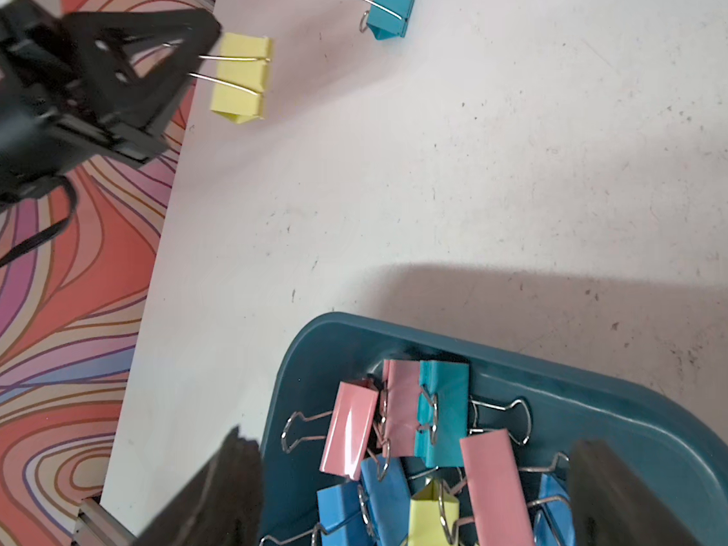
Give the two-axis move, ignoring depth, that centers the gripper on the yellow clip seen at (243,58).

12.0 cm to the left and 4.8 cm up in the gripper frame.

To center the gripper on the blue clip seen at (445,377), go left or right?

The blue clip seen at (445,377)? right.

Operator question: how far should I jog the arm left/right and up/down to center on the pink clip seen at (501,515)?

Approximately 3.7 cm to the right and 12.4 cm down.

Approach-axis distance from fingertips to the blue clip seen at (445,377), please.

I'd say 12.2 cm.

how far in front of the tool tip is the pink clip seen at (501,515), along the approach

Roughly 6.4 cm.

